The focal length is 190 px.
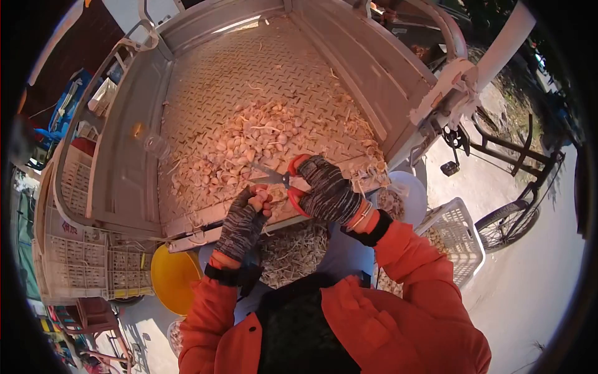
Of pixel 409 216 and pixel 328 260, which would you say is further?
pixel 409 216

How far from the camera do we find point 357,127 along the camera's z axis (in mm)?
520

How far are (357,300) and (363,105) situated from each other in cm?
50.4

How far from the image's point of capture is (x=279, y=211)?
49.3 centimetres

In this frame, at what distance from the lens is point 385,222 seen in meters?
0.303

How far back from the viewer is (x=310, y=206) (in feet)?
1.022

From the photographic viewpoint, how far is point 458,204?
63.6 centimetres

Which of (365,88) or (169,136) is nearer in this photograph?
(365,88)

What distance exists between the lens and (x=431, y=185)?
0.965 meters

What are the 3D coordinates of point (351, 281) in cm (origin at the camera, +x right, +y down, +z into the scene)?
(9.3, 16.3, 30.9)

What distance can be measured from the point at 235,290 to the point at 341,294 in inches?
7.84

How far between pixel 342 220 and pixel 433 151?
1164 millimetres

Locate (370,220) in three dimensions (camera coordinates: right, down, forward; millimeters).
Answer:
(118, 48, 300)

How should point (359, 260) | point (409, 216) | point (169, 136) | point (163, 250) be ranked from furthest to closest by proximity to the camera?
1. point (409, 216)
2. point (163, 250)
3. point (169, 136)
4. point (359, 260)

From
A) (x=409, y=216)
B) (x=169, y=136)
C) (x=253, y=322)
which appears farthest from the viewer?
(x=409, y=216)

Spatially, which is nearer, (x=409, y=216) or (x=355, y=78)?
(x=355, y=78)

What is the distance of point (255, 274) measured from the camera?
1.180ft

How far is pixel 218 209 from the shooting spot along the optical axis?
499mm

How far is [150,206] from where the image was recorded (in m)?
0.498

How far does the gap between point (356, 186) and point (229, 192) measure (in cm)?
34.4

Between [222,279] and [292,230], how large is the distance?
580mm

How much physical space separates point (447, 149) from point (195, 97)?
5.330 ft

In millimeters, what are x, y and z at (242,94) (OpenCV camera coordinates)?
(-202, -346, 602)
